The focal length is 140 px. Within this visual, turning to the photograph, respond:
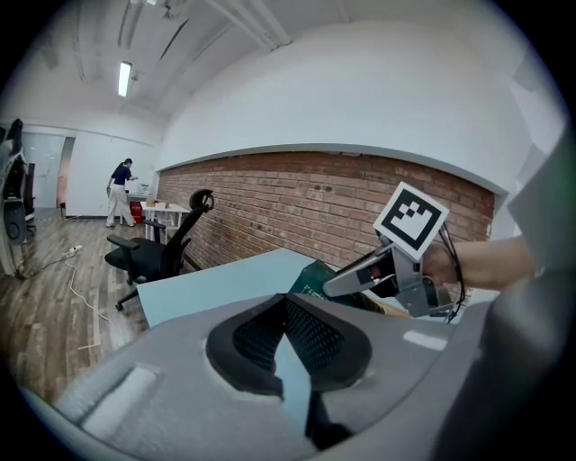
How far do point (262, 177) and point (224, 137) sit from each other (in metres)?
0.607

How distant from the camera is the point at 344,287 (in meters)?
0.168

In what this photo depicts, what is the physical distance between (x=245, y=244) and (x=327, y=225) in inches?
27.66

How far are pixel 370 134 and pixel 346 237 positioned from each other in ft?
1.866

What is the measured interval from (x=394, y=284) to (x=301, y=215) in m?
0.754

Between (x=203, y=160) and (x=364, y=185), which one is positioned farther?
(x=203, y=160)

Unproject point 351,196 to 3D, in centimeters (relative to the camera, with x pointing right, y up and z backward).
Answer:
(37.4, 18.6, -73.0)

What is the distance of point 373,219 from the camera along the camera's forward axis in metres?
0.677

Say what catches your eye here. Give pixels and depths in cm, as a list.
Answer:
- pack (311, 275): 20.4 cm

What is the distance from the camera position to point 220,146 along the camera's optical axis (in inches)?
43.66

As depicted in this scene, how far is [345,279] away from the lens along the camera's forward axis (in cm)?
16.7

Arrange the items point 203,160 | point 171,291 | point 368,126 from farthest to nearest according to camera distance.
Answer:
1. point 203,160
2. point 368,126
3. point 171,291

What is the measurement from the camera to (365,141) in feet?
1.825

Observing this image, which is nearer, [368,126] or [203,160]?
[368,126]

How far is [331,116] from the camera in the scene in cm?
62.5

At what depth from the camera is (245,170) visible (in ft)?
3.705

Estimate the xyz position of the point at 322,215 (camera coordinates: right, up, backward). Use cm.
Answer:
(22.1, 8.2, -81.6)

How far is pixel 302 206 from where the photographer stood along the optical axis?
87.8cm
